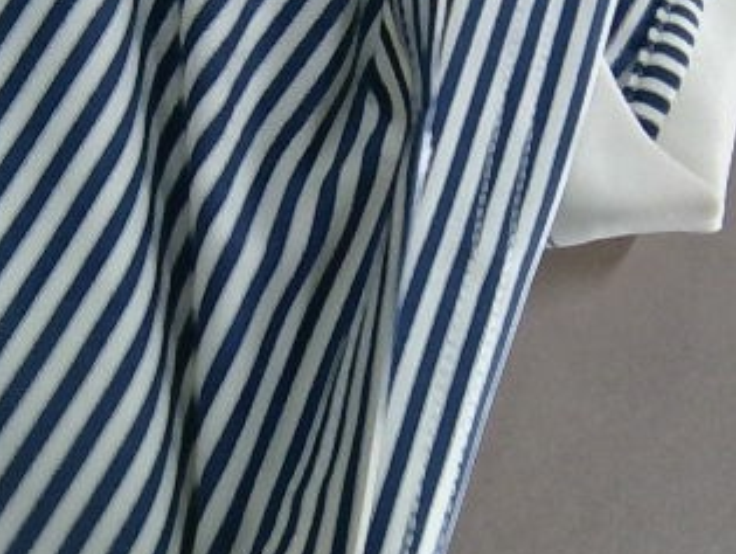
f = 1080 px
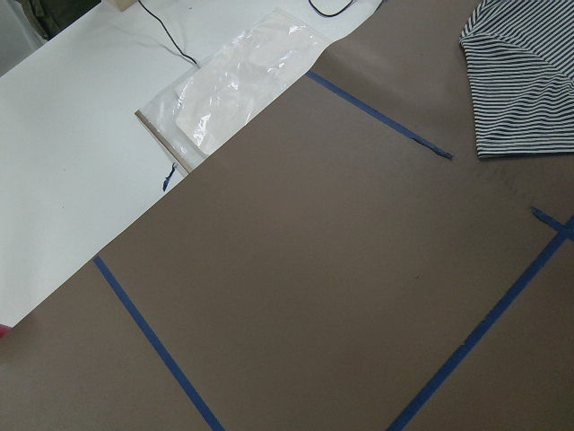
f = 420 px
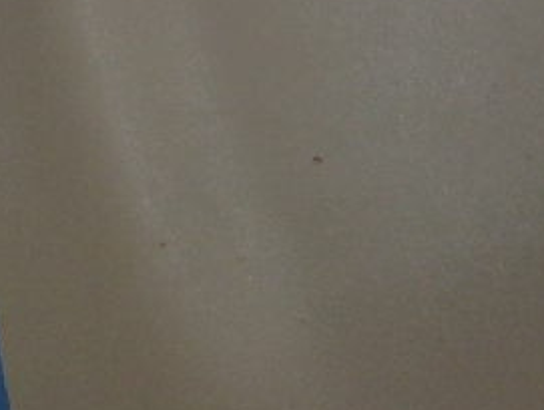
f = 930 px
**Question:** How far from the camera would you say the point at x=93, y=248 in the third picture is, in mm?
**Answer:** About 300mm

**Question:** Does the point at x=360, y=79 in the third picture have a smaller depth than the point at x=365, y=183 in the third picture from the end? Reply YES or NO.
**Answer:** NO

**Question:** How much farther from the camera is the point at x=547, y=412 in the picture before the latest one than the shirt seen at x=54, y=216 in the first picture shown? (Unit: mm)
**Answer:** 214mm

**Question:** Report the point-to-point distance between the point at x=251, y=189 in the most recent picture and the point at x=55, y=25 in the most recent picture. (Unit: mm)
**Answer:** About 99mm

